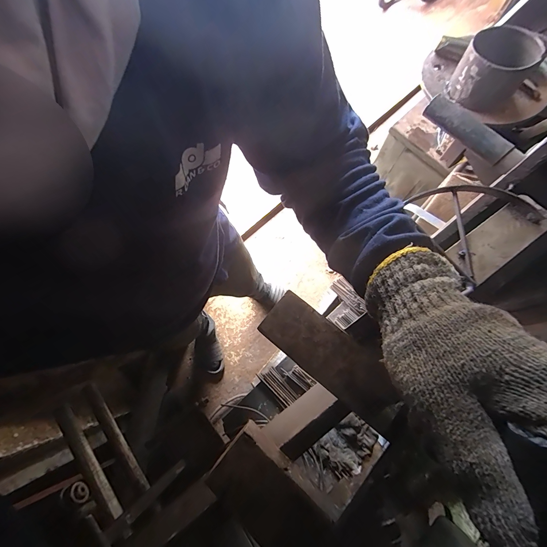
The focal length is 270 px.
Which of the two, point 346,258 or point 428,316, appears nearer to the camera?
point 428,316

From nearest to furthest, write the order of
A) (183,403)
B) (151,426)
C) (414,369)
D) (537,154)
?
(414,369) → (537,154) → (151,426) → (183,403)

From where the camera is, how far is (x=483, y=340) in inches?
5.63

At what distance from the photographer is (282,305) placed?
26.1 cm

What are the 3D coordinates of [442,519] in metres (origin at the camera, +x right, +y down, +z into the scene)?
(0.122, 0.177, 0.197)

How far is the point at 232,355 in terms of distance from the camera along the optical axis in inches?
47.70

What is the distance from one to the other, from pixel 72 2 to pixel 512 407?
0.263 meters

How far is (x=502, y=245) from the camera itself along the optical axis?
310 millimetres

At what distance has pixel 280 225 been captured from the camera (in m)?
1.406

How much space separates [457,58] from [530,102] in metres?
0.162

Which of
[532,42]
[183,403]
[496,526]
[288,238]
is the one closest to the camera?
[496,526]

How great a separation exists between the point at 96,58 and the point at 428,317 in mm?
220

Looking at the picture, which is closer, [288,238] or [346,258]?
[346,258]

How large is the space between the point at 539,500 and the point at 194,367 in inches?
48.37

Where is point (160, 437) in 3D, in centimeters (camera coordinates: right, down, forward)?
(-41.1, 59.5, 98.8)

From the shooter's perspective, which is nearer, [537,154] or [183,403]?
[537,154]

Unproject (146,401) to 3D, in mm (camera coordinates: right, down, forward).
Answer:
(-493, 496, 1054)

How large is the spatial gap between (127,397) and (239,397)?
17.03 inches

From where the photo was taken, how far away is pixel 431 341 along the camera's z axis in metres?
0.155

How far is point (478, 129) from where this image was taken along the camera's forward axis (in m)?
0.405

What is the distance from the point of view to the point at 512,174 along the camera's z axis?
357mm

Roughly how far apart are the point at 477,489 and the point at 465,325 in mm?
76

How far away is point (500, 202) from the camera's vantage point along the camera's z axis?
408 mm
